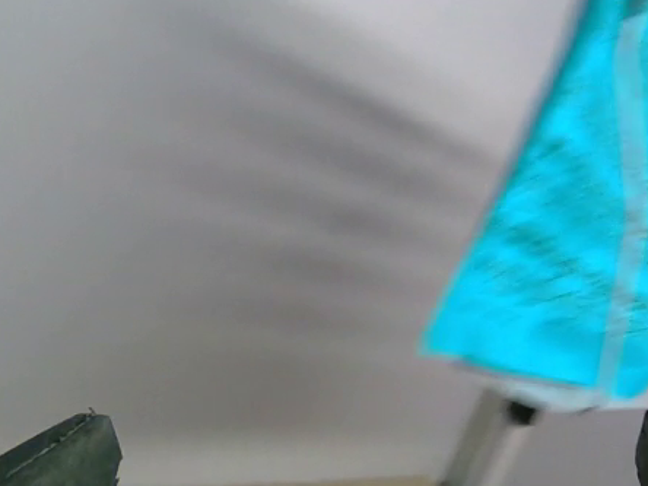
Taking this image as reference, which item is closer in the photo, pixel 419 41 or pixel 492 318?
pixel 492 318

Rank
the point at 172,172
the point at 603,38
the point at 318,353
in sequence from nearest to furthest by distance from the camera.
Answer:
1. the point at 603,38
2. the point at 172,172
3. the point at 318,353

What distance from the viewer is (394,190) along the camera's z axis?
79.8 centimetres

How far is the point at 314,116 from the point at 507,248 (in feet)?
1.705

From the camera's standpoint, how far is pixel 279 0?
2.084 feet

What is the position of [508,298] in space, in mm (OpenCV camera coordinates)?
(76, 23, 229)

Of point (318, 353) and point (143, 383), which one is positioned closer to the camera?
point (143, 383)

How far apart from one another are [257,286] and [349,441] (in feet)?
1.155

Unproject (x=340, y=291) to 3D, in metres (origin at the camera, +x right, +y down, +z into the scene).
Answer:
(0.025, 0.068, 0.815)

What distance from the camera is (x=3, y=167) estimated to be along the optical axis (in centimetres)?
57.2

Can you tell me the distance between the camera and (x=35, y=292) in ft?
2.053

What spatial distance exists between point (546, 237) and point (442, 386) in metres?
0.816

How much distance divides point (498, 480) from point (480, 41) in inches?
23.11

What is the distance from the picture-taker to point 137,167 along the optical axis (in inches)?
24.80

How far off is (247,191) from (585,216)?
1.644 feet

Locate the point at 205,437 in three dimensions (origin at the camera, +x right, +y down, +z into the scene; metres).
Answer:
(-0.163, 0.267, 0.799)

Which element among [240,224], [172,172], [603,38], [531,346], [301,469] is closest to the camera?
[603,38]

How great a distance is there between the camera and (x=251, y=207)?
0.708 metres

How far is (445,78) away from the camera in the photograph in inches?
30.34

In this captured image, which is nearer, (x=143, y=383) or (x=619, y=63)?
(x=619, y=63)

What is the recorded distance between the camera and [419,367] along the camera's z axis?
95.2cm

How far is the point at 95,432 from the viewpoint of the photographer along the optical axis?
0.091 metres

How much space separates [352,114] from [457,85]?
0.170m
